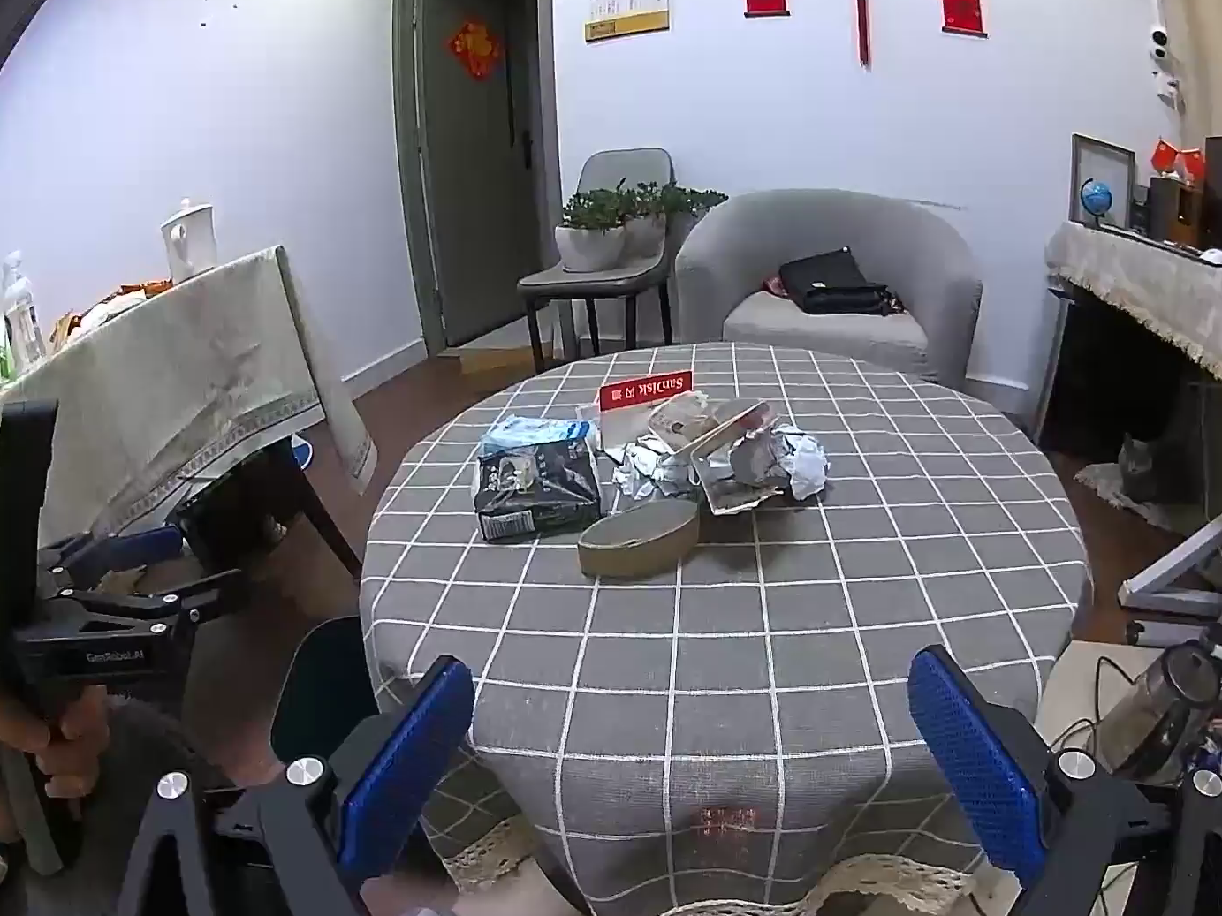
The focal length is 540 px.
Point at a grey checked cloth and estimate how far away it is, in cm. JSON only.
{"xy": [735, 609], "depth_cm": 24.9}
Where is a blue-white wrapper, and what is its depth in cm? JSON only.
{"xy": [536, 435], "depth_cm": 34.6}
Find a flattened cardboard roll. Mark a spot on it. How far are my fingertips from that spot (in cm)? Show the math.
Where the fingertips would meet: pixel (694, 646), depth ≈ 12.9 cm
Flattened cardboard roll: pixel (640, 539), depth ≈ 26.3 cm
Ahead = object depth - fingertip depth = 26.3 - 12.9 = 13.4 cm
Right of the fingertips ≈ -2.5 cm
Down from the fingertips ≈ -1.6 cm
Total distance = √(ahead² + right² + down²) = √(13.4² + (-2.5)² + (-1.6)²) = 13.7 cm
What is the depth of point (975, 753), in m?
0.077
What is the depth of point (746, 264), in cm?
136.2
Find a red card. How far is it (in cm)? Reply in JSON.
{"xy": [647, 391], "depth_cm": 37.7}
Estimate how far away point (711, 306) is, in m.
1.201
